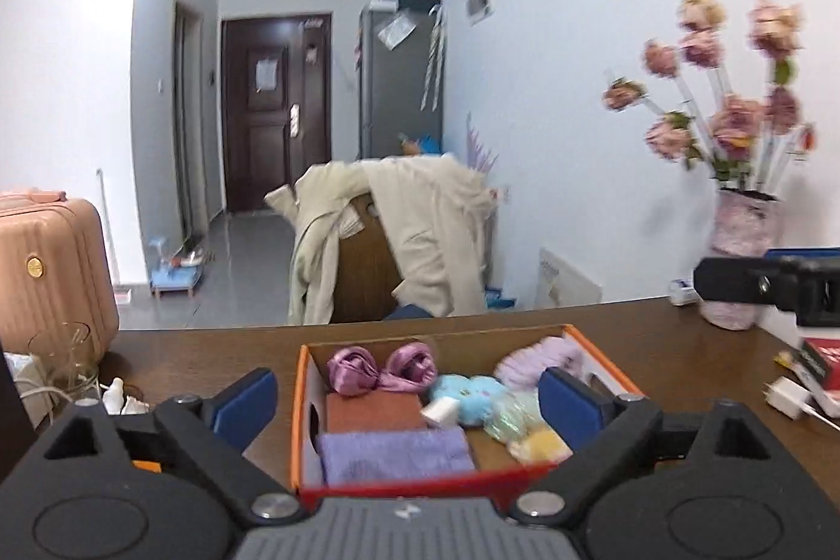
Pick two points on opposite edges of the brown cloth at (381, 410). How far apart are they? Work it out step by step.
Real span ≈ 9.5 cm
Edges: (326, 413), (420, 409)
Span in pixels = √((420 − 326)² + (413 − 409)²) = 94 px
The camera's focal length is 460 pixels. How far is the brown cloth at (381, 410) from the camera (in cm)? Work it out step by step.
Distance = focal length × real span / span in pixels = 460 × 9.5 / 94 = 46.5 cm
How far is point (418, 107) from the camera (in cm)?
299.5
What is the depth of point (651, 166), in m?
1.00
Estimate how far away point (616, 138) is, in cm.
113.4
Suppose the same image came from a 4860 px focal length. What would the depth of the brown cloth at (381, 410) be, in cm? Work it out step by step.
Distance = focal length × real span / span in pixels = 4860 × 9.5 / 94 = 491.2 cm
